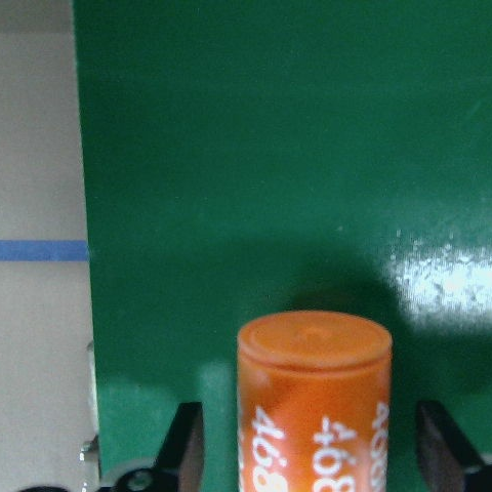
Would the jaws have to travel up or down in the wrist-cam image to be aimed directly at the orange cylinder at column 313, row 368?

Needs to go up.

